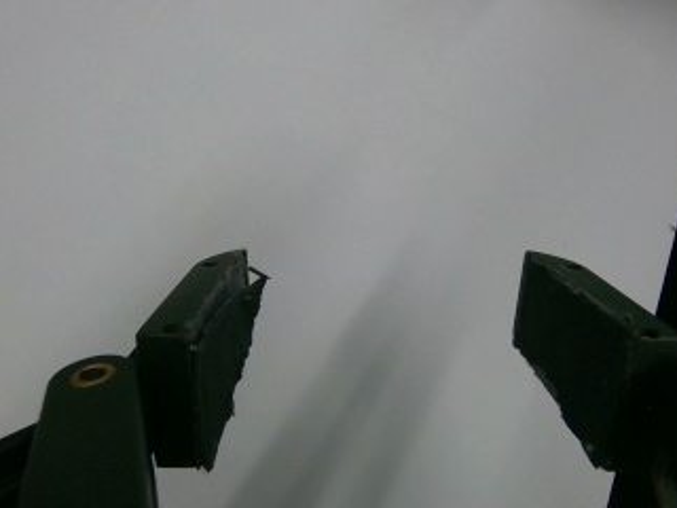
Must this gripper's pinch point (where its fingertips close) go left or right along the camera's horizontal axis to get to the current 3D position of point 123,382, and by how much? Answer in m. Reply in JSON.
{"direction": "left", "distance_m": 0.042}

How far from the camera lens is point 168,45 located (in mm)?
244

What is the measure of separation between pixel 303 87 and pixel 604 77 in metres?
0.174

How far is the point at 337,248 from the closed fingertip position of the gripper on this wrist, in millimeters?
84

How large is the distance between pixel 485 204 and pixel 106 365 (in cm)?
18.1

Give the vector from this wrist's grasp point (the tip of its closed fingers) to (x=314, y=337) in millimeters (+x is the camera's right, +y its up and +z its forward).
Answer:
(-21, -25, 63)

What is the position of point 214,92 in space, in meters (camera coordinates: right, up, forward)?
(-0.062, 0.081, 0.232)

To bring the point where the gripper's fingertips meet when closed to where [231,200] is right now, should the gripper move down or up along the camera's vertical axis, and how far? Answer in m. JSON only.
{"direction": "up", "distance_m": 0.031}

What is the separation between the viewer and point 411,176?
21.7 cm

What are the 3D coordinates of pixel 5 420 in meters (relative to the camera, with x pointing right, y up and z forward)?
(-0.111, -0.056, 0.154)

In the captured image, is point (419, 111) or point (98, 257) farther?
point (419, 111)

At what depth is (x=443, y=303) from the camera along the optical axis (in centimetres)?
18.8

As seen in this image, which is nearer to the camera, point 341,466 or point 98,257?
point 341,466

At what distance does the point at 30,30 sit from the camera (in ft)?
0.792

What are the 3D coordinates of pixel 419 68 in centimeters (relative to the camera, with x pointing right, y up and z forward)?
(4.5, 10.2, 25.2)

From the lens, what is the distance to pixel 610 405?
0.233 ft

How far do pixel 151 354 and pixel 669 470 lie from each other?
76 mm

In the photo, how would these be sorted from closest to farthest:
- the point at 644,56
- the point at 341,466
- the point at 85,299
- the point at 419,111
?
the point at 341,466, the point at 85,299, the point at 419,111, the point at 644,56

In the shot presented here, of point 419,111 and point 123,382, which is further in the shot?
point 419,111

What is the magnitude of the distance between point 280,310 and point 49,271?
91 millimetres

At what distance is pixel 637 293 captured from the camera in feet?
0.647

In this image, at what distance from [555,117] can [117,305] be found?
23.1 cm

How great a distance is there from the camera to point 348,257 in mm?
194

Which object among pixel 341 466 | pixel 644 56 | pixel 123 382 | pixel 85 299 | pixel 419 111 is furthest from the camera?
pixel 644 56

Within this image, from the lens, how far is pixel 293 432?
16.0cm

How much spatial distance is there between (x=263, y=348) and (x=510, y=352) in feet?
0.317

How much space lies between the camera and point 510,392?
173 millimetres
